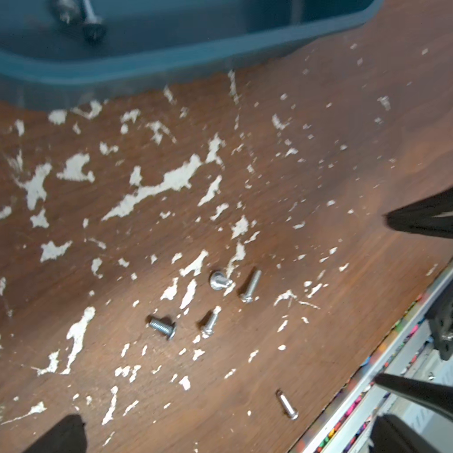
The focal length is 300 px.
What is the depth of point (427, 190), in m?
0.332
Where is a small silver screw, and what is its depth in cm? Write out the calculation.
Pixel: (246, 297)
Edges: (244, 302), (261, 271)
Apparent size = √((261 − 244)² + (302 − 271)²) = 35 px
Actual size ≈ 2.4 cm
Distance = focal length × actual size ÷ apparent size = 300 × 2.4 ÷ 35 = 20.6 cm
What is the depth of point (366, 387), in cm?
29.5
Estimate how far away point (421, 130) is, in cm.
31.9
